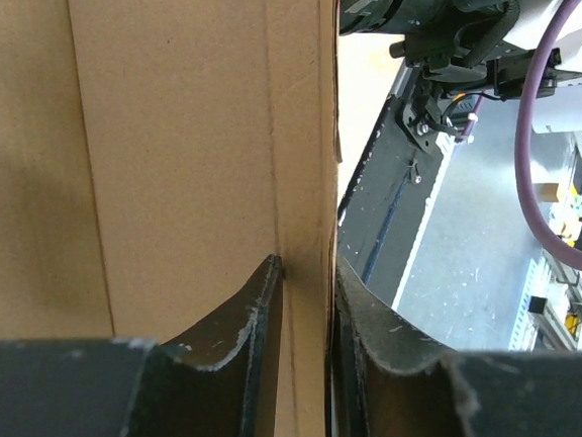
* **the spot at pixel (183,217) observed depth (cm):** 16
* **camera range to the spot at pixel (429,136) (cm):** 47
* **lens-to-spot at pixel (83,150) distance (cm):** 17
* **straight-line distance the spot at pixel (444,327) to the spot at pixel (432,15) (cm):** 41
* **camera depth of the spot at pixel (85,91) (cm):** 17
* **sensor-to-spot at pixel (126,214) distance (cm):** 18
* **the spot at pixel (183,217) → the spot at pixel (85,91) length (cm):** 6
